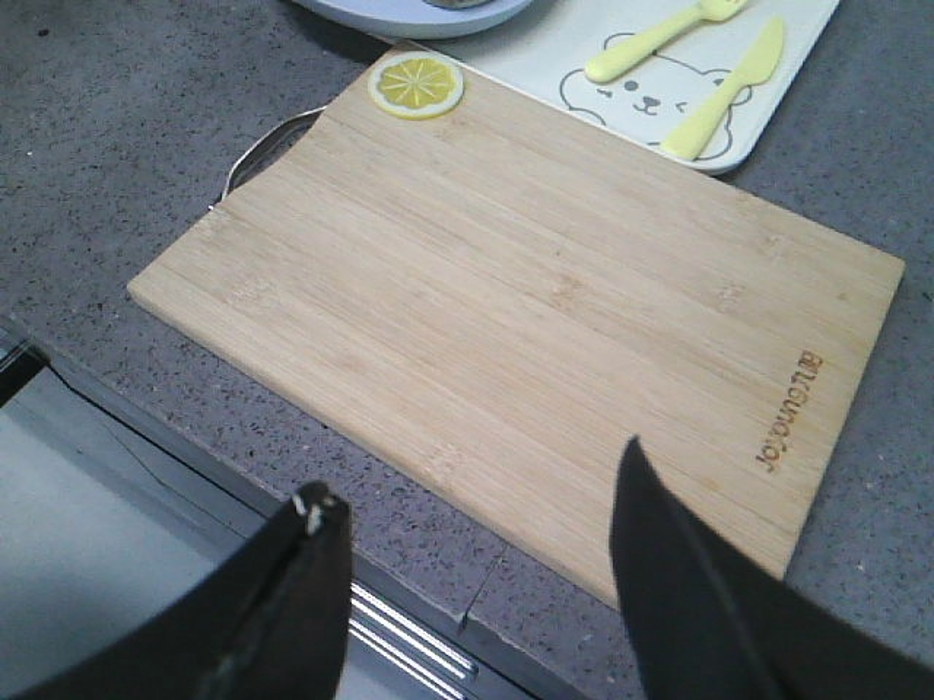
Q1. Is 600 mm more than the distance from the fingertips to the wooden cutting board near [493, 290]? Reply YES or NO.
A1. YES.

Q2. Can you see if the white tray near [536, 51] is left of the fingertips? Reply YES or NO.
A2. NO.

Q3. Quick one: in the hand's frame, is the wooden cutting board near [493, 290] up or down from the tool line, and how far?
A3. Down: 38 mm.

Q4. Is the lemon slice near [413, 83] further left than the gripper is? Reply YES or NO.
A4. YES.

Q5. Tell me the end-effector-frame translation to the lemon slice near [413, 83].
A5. Left: 36 mm / up: 59 mm / forward: 372 mm.

